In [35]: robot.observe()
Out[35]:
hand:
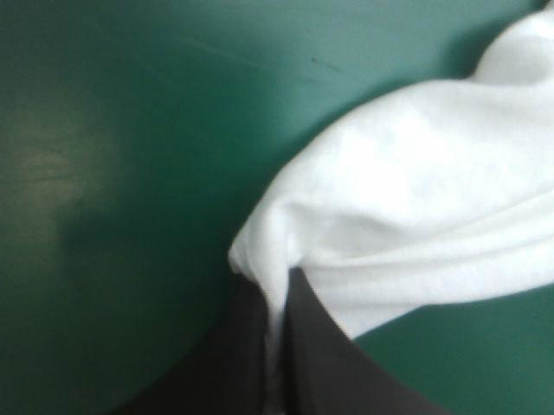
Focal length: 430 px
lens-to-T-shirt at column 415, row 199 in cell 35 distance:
11 centimetres
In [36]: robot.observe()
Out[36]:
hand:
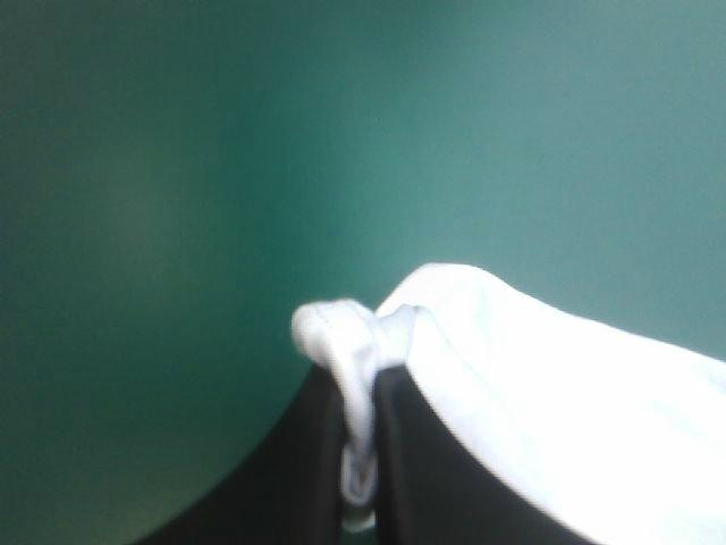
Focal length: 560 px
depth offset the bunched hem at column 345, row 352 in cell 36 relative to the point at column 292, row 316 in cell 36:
-15 centimetres
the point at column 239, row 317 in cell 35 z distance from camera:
9 centimetres
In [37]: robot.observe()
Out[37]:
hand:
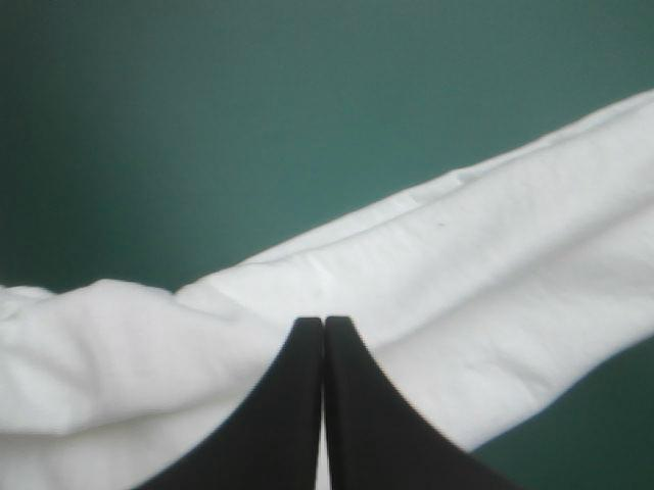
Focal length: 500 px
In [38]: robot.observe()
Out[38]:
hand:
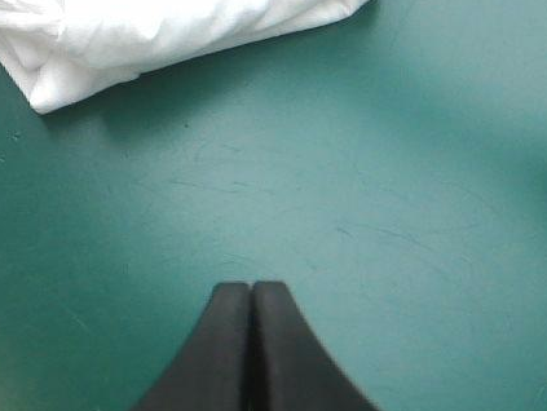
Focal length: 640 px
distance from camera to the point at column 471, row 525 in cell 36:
6 centimetres
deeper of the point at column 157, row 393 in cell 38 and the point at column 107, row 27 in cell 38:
The point at column 107, row 27 in cell 38
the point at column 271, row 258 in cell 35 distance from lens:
11 centimetres
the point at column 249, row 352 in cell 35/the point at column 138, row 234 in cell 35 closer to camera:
The point at column 249, row 352 in cell 35
